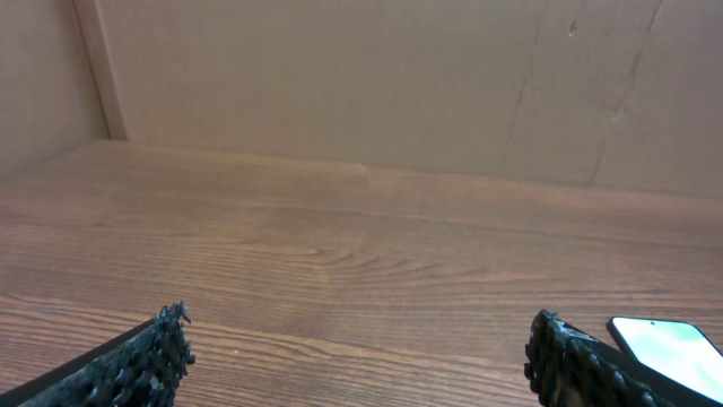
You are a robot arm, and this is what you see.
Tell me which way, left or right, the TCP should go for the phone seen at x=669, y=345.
right
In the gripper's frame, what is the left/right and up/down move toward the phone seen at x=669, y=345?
Right 25.6 cm and down 16.6 cm.
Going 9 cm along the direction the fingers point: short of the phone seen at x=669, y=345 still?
Yes.
